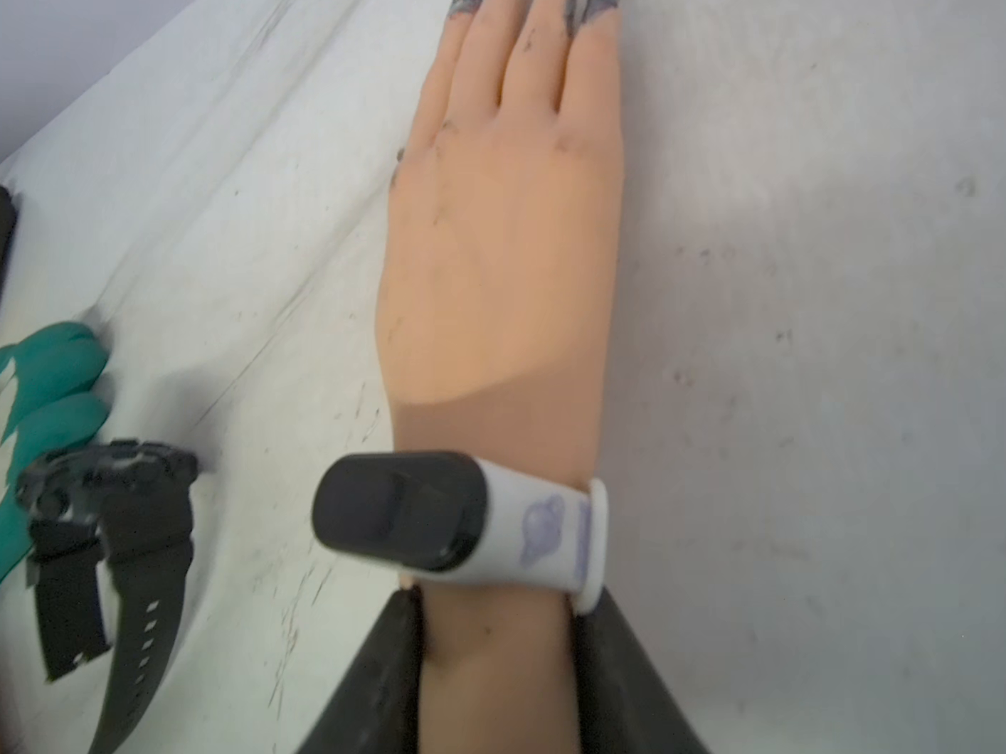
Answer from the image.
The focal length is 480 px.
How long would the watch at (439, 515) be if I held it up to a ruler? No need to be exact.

0.05 metres

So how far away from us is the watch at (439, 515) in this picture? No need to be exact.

0.07 metres

